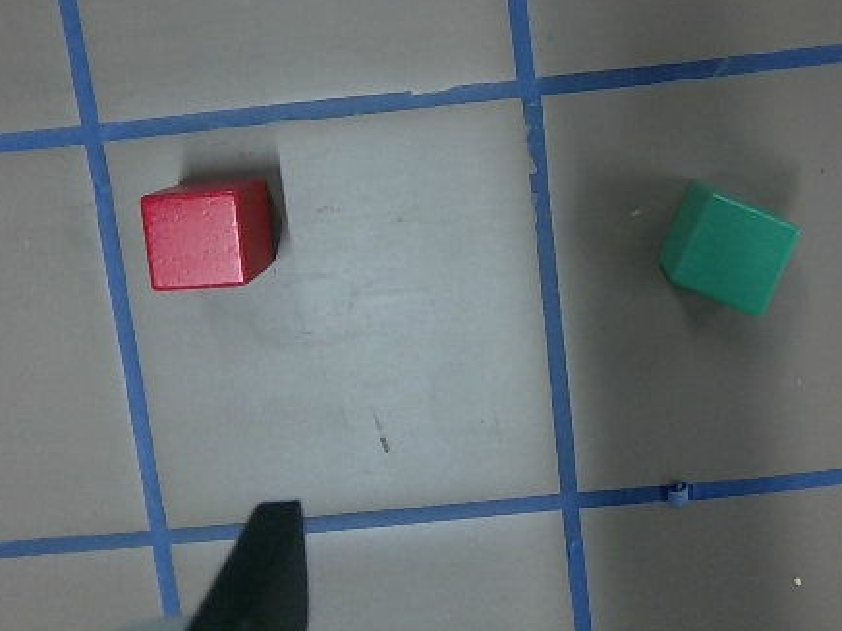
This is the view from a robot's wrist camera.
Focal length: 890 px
Which side of the red block seen at [207, 230] needs a block so the green cube seen at [725, 253] can't slide sideways into it, left or right, from the camera's view?
right

With the least rotation, the arm should get the green cube seen at [725, 253] off the edge of the image. Should the camera yaw right or left?
left

For the longest reach from an image edge to the red block seen at [207, 230], should the arm enter from the left or right edge?
right

